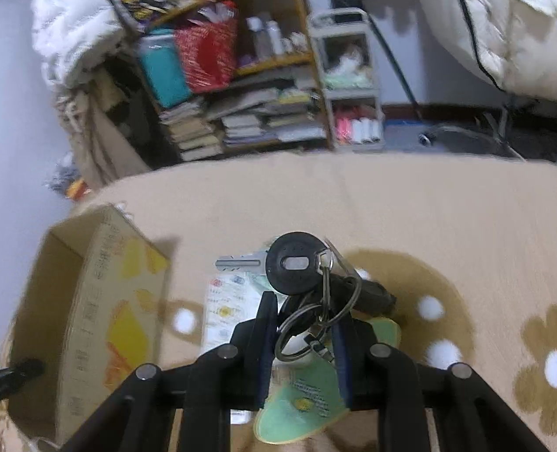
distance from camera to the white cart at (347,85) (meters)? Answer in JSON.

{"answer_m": 0.800}

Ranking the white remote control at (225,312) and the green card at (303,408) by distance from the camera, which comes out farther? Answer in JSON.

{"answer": "white remote control"}

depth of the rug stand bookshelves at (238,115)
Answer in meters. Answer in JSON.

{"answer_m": 1.018}

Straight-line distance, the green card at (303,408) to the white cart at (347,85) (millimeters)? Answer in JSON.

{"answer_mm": 903}

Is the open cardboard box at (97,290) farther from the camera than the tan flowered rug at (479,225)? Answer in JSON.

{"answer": false}

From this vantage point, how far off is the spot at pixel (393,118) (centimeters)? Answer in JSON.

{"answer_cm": 113.5}

